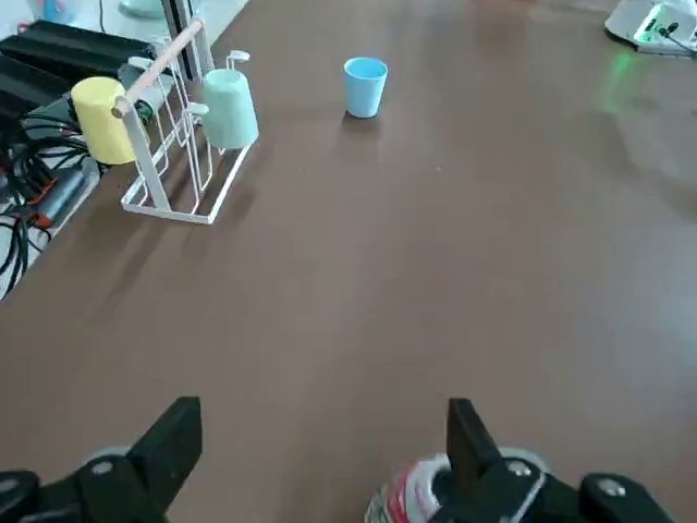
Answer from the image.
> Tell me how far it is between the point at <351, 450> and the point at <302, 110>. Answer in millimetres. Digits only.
604
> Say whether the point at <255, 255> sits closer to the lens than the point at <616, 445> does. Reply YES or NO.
NO.
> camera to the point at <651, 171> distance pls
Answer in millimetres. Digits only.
750
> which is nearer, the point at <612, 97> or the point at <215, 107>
point at <215, 107>
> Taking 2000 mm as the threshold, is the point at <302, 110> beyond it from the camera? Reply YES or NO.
NO.
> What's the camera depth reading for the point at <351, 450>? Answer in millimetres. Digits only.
425
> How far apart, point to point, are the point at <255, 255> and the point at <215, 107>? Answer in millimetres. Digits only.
196
